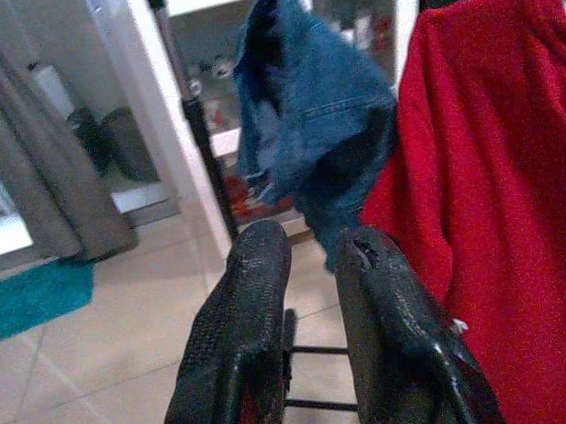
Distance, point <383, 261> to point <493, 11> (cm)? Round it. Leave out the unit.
33

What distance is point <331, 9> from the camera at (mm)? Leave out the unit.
971

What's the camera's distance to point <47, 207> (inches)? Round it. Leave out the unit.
46

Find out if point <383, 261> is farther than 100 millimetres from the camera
No

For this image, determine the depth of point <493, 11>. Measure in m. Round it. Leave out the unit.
0.31

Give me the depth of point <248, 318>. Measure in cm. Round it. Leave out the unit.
6

